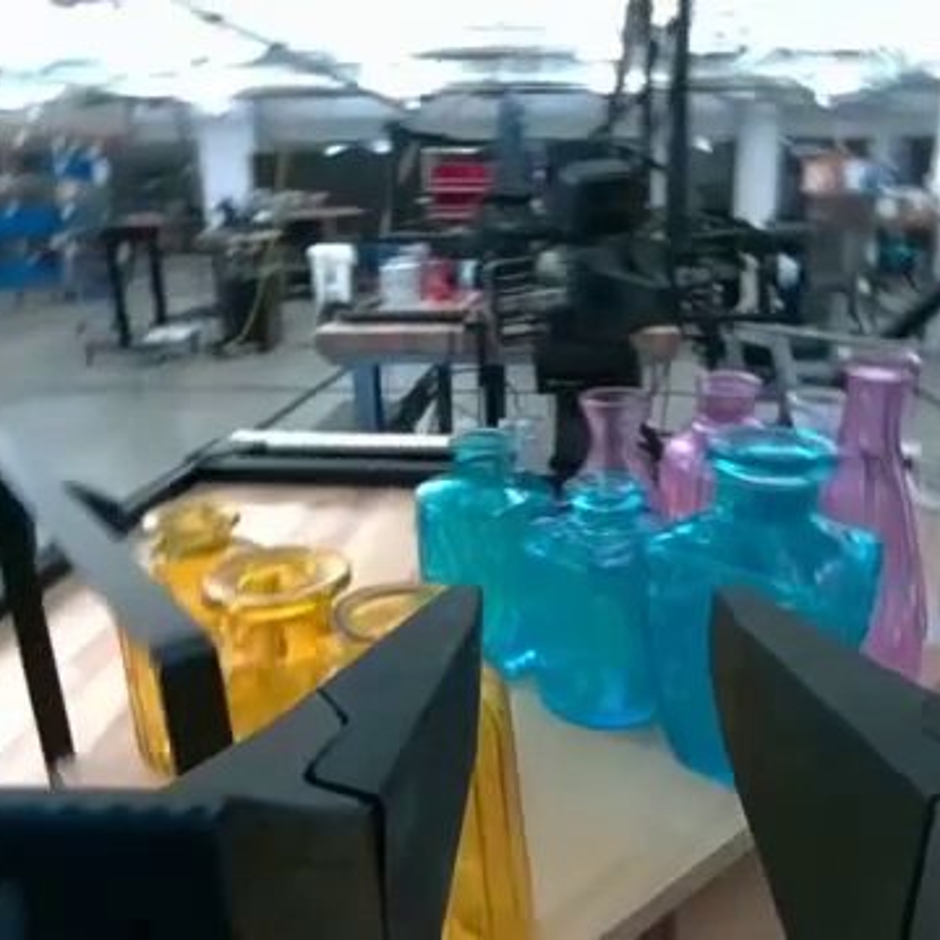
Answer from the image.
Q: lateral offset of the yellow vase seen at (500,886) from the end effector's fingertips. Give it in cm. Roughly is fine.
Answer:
2 cm to the left to line up with the yellow vase seen at (500,886).
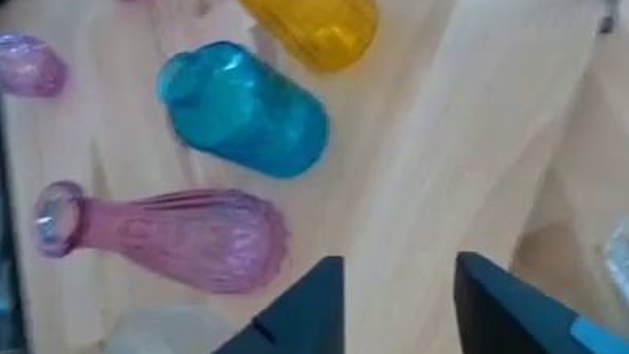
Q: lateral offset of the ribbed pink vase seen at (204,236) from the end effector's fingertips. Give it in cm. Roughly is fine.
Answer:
9 cm to the left to line up with the ribbed pink vase seen at (204,236).
